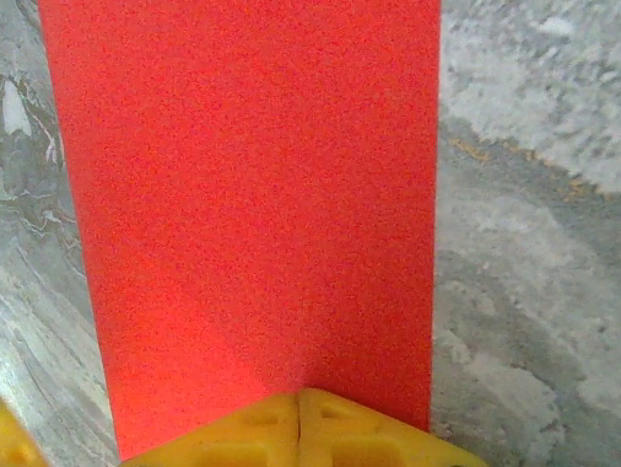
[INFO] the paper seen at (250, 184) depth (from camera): 9 cm.
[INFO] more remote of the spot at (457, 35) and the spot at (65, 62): The spot at (65, 62).
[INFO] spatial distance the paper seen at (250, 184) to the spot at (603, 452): 7 cm.
